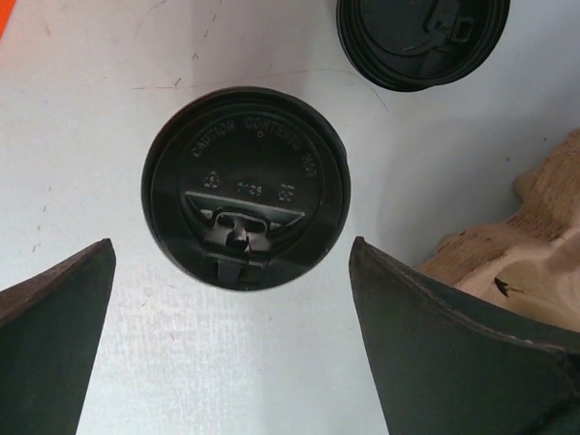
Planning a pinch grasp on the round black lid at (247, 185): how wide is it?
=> 84mm
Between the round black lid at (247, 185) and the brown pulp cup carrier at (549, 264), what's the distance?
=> 180mm
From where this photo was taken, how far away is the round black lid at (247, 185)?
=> 171mm
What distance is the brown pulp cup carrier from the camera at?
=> 225mm
